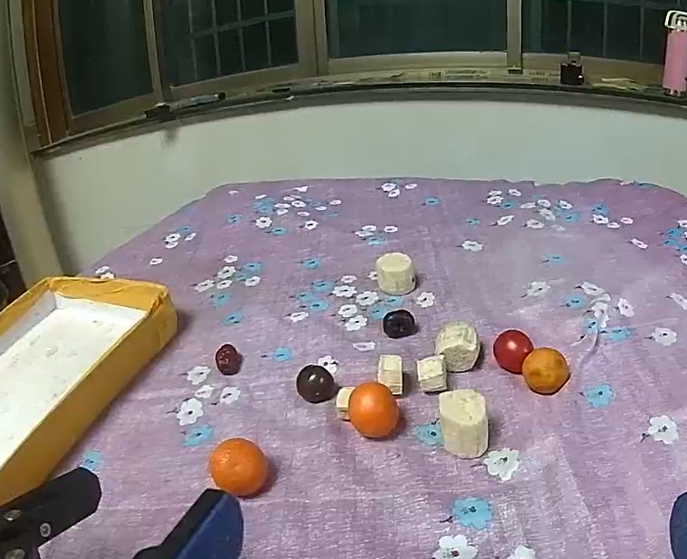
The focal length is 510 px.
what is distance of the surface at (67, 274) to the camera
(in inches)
84.5 in
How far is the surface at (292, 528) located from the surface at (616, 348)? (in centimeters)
25.9 cm
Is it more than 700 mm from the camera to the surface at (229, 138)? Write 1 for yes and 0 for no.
1
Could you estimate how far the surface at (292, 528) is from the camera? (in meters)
0.249 m
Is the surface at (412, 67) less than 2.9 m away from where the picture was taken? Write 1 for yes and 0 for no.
1
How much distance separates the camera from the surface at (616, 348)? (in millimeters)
331 mm
